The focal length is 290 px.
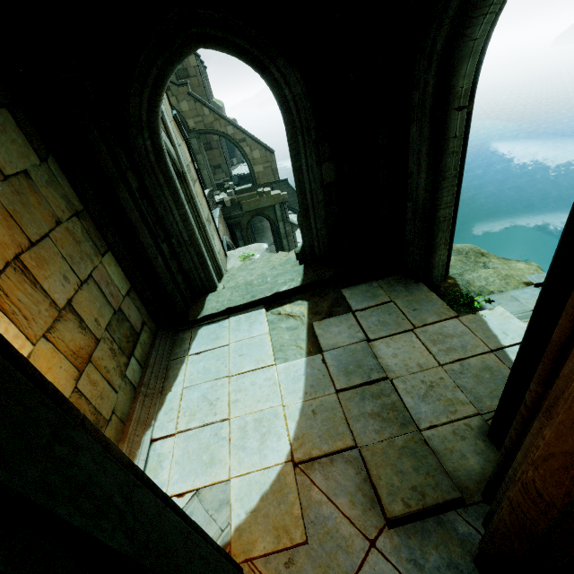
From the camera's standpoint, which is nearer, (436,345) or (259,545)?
(259,545)

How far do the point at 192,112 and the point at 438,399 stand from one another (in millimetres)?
23887

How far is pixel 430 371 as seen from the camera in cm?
416

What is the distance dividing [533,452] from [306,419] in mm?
2693

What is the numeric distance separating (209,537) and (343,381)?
8.35 ft

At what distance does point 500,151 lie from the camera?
252 feet

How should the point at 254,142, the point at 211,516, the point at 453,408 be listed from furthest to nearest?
the point at 254,142, the point at 453,408, the point at 211,516

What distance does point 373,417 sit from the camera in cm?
379

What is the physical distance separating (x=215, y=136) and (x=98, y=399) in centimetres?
2672

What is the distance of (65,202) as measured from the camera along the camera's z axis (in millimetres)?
4117

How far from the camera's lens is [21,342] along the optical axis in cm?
287

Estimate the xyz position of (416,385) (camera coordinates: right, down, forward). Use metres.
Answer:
(1.82, 1.38, 4.03)

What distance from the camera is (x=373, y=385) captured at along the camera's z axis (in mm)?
4180

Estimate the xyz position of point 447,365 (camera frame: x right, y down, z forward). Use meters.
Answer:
(2.36, 1.15, 4.21)

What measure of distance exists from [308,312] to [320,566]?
3.80 m

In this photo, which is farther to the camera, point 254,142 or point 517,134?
point 517,134

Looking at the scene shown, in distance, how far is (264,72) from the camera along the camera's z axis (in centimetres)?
502

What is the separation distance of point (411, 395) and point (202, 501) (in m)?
2.94

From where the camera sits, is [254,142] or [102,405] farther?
[254,142]

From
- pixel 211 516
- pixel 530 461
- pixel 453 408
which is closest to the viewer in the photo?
pixel 530 461

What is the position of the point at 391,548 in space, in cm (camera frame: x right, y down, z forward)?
(100, 250, 274)

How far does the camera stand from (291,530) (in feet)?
9.76

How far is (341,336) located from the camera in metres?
5.00
